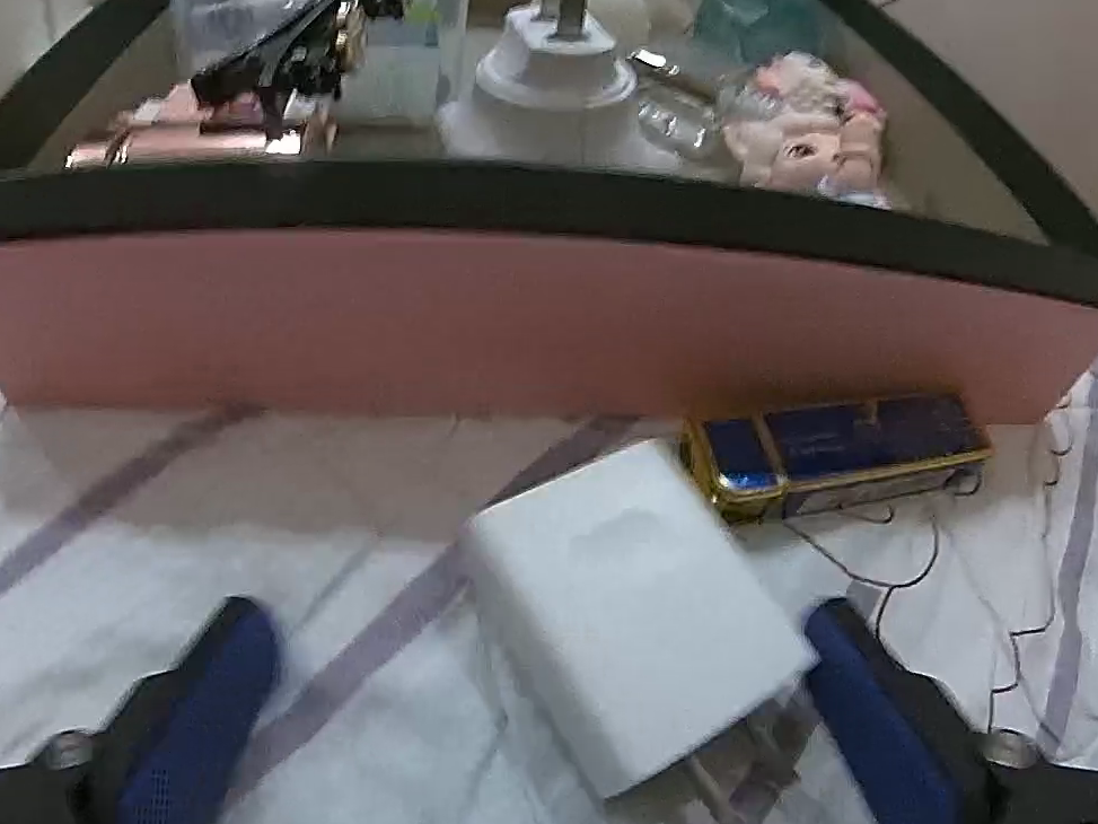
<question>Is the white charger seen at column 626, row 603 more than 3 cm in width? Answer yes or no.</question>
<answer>Yes.</answer>
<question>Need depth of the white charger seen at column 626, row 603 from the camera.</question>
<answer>Roughly 10.2 cm.</answer>
